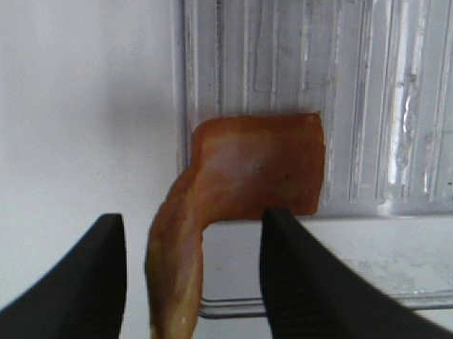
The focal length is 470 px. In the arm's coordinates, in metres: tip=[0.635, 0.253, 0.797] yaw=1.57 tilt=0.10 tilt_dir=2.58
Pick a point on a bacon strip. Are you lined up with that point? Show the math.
Bacon strip: at (238, 180)
Spot straight below the gripper: (189, 244)
Offset right in the picture ≈ 0.025 m
Offset up in the picture ≈ -0.008 m, after correcting for the viewing angle (in raw pixels, the point is above the landing spot)
Picture right, in the arm's axes = (cos(yaw), sin(yaw)) = (cos(1.57), sin(1.57)) = (0.001, 1.000)
Picture up, in the arm's axes = (-sin(yaw), cos(yaw)) = (-1.000, 0.001)
Move = offset right × picture right + offset up × picture up = 0.025 × (0.001, 1.000) + (-0.008) × (-1.000, 0.001) = (0.008, 0.025) m
Goal = tip + move = (0.635, 0.253) + (0.008, 0.025) = (0.643, 0.278) m
Distance to move = √(0.008² + 0.025²) = 0.026 m
Lined up (within 0.02 m)? 0.026 ≥ 0.02, so no
